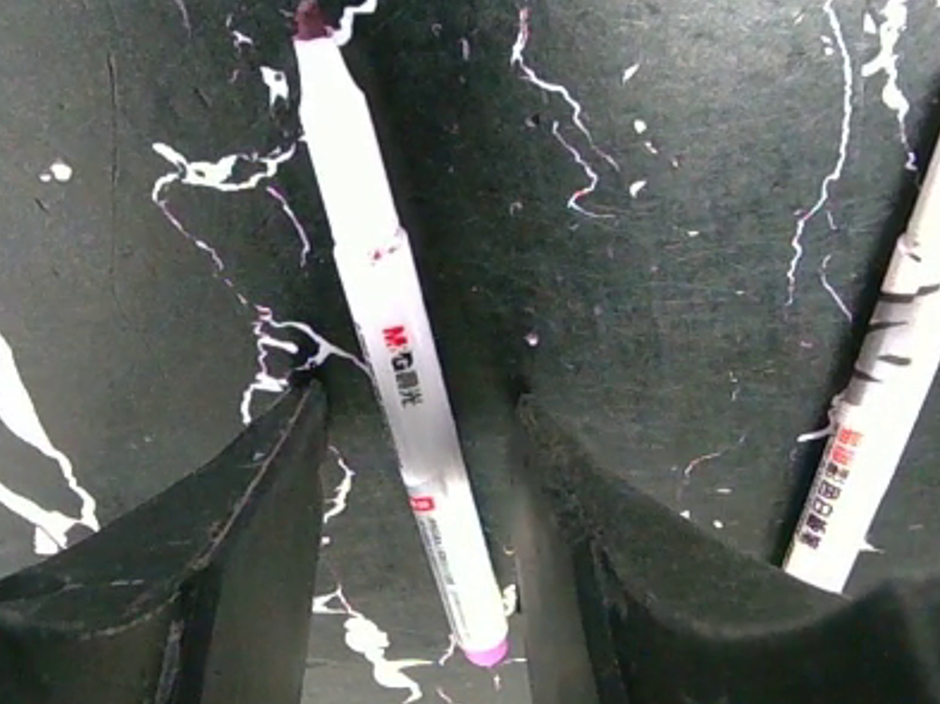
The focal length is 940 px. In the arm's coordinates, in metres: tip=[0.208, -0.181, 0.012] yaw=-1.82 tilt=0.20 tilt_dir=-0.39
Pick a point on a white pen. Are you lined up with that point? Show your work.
White pen: pixel (936, 258)
Going straight down, the gripper lands at: (413, 401)
Gap right in the image ~ 0.068 m
Gap up in the image ~ 0.036 m
Image right, in the arm's axes = (cos(yaw), sin(yaw)) = (cos(-1.82), sin(-1.82)) = (-0.247, -0.969)
Image up, in the arm's axes = (-sin(yaw), cos(yaw)) = (0.969, -0.247)
Move = gap right * image right + gap up * image up = 0.068 * (-0.247, -0.969) + 0.036 * (0.969, -0.247) = (0.018, -0.075) m
Goal = tip + move = (0.208, -0.181) + (0.018, -0.075) = (0.226, -0.256) m
Length of the move = sqrt(0.018**2 + (-0.075)**2) = 0.077 m
Lined up (within 0.02 m)? 0.077 >= 0.02, so no
